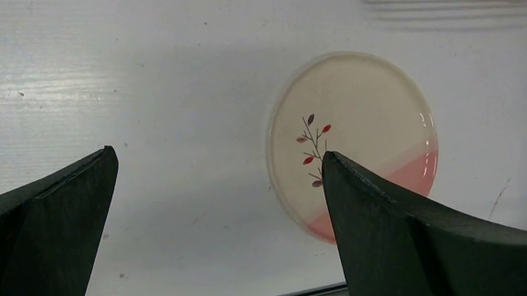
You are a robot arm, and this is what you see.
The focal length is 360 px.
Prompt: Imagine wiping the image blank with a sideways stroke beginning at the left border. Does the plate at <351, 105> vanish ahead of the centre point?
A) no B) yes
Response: A) no

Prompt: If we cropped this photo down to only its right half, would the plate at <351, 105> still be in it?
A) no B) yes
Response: B) yes

